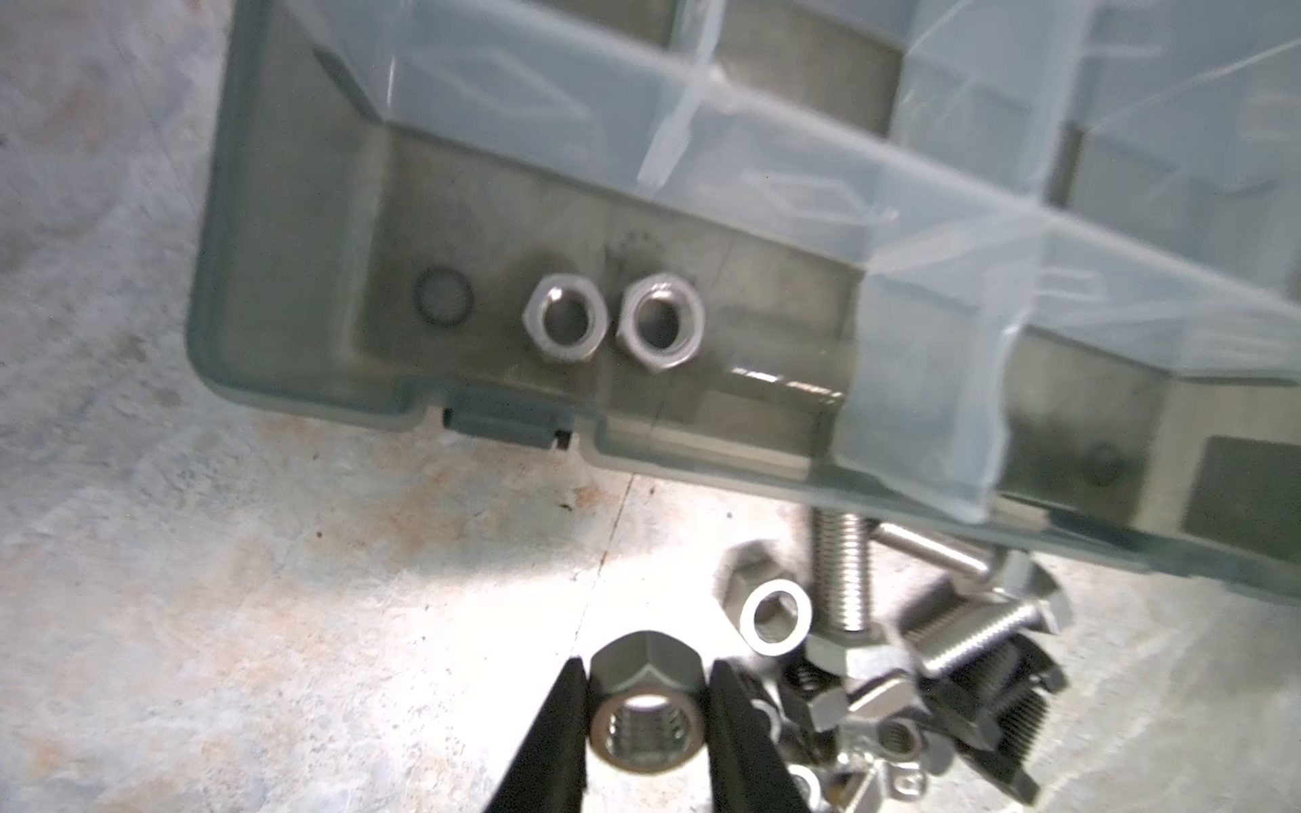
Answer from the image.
The physical width of the silver nut at (666, 289) comes out to 2.5 centimetres.
Along the camera's viewing axis, the silver nut at (666, 289) is 12.5 centimetres out.
